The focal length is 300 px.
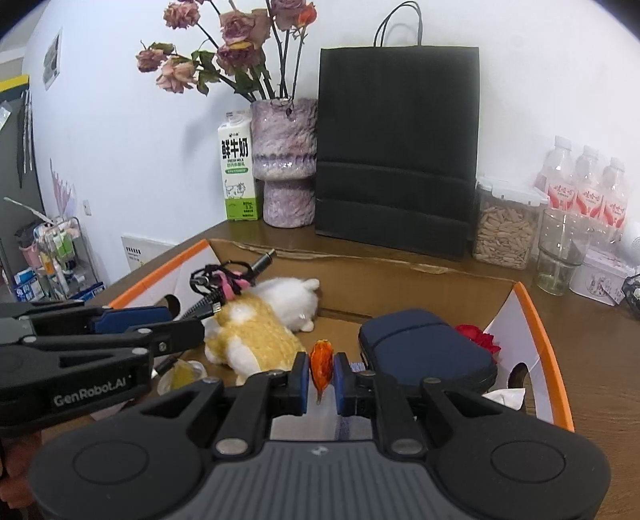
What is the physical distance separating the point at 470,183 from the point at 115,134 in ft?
3.79

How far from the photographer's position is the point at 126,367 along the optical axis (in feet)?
0.31

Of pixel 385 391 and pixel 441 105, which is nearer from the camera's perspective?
pixel 385 391

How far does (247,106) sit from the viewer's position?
22.36 inches

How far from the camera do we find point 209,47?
0.51 meters

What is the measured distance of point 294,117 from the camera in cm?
43.5

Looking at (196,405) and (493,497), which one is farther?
(196,405)

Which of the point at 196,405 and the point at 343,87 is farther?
the point at 343,87

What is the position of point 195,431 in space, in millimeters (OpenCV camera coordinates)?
(-31, 35, 62)

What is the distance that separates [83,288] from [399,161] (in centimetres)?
179.3

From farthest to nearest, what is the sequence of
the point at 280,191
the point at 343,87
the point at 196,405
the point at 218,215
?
the point at 218,215 > the point at 280,191 > the point at 343,87 > the point at 196,405

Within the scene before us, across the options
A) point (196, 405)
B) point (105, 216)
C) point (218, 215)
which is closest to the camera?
point (196, 405)

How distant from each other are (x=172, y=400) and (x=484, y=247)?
454 millimetres

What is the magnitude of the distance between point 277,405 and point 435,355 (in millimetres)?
108

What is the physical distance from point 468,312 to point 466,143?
24.2 cm

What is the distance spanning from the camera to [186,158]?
718 mm

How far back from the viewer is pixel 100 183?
98.2cm

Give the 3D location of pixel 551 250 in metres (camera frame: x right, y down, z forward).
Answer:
(0.335, -0.056, 0.336)

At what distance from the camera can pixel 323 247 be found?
47.1 centimetres

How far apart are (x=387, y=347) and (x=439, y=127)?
32.8cm

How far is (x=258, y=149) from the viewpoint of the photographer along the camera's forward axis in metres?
0.47

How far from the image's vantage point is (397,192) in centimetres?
42.4

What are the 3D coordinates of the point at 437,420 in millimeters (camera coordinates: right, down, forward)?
(31, 35, 69)
